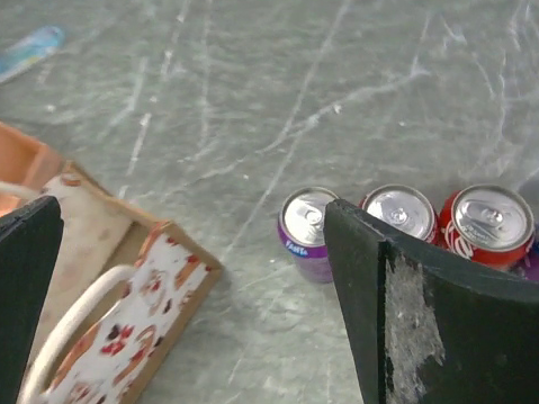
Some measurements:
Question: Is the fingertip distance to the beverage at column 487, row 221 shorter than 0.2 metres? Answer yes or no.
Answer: No.

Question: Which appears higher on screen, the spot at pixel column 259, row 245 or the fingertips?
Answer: In the frame, the fingertips appear higher than the spot at pixel column 259, row 245.

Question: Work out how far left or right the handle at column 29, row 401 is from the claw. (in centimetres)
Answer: 12.5 centimetres left, approximately.

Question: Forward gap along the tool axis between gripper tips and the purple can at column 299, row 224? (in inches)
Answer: 4.2 inches forward.

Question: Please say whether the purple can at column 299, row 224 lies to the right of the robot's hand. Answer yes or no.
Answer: Yes.

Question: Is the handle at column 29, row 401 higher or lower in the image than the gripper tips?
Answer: The handle at column 29, row 401 is lower in the image.

